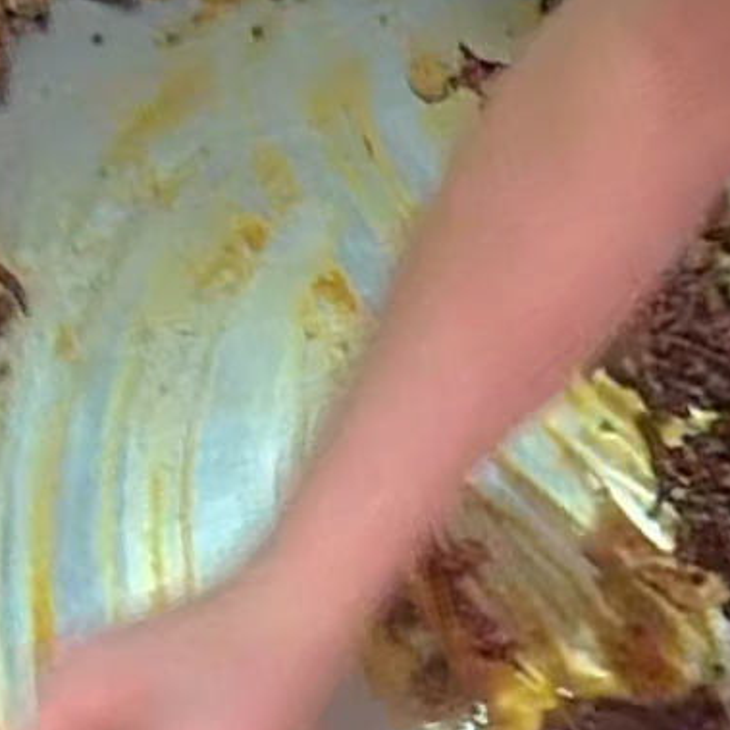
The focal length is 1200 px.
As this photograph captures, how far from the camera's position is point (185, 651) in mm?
359

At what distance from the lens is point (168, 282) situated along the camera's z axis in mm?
600

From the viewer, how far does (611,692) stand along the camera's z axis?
51.8cm

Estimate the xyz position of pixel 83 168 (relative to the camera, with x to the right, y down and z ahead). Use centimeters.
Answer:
(-15.2, -10.6, 63.2)

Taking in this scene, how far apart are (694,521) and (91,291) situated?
306 millimetres

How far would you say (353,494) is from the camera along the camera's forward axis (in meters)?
0.380

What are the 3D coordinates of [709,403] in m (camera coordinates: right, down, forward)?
(0.166, 0.017, 0.592)

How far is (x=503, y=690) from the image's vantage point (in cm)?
51.1

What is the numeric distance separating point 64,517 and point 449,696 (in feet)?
0.600

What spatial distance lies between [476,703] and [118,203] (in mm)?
308

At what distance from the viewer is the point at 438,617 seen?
1.720ft

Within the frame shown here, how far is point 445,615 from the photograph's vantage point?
1.720 ft

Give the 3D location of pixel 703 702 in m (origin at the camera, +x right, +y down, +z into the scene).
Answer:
(0.137, 0.135, 0.510)

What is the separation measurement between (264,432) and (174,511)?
5.5cm

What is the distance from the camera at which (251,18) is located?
717mm

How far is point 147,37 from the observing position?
2.298ft
